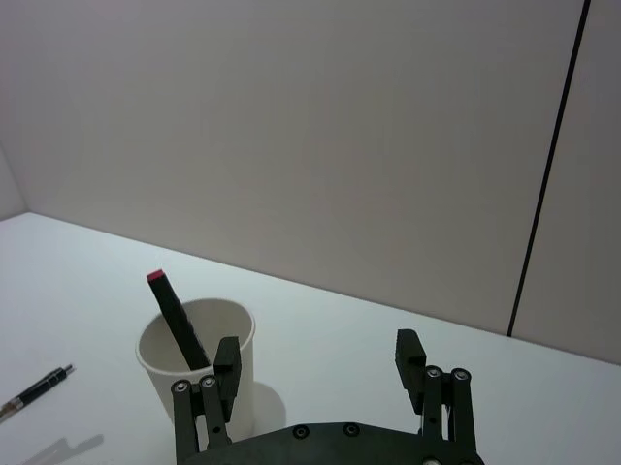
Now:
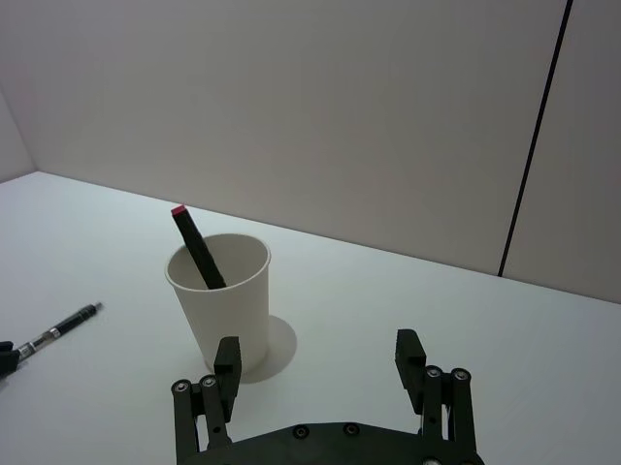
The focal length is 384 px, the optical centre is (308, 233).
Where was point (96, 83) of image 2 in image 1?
[87, 127]
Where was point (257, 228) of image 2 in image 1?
[249, 277]
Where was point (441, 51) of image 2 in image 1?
[440, 102]
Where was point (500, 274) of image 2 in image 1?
[509, 334]
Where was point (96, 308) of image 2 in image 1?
[66, 371]
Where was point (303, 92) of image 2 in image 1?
[296, 140]
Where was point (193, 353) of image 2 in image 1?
[170, 428]
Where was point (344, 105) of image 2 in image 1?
[339, 154]
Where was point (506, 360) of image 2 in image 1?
[521, 442]
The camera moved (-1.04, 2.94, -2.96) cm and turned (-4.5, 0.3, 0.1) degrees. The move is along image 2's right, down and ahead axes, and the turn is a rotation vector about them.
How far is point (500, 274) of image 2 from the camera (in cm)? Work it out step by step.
In image 1: (509, 334)
Lens distortion: small
Without the rotation = (509, 334) rotated by (4.5, -0.3, -0.1) degrees = (503, 302)
Parallax in y = 302 - 274 = 28 px
Pixels from centre = 302 - 233 = 69 px
Depth = (focal length × move down - pixels from centre × move ahead) / parallax = (384 × 2.94 - 69 × (-2.96)) / 28 = (1128.96 - (-204.24)) / 28 = 1333.2 / 28 = 47.6 cm
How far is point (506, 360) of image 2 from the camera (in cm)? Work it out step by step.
In image 1: (521, 442)
Lens distortion: small
Without the rotation = (521, 442) rotated by (4.5, -0.3, -0.1) degrees = (511, 404)
Parallax in y = 404 - 360 = 44 px
Pixels from centre = 404 - 233 = 171 px
Depth = (focal length × move down - pixels from centre × move ahead) / parallax = (384 × 2.94 - 171 × (-2.96)) / 44 = (1128.96 - (-506.16)) / 44 = 1635.12 / 44 = 37.2 cm
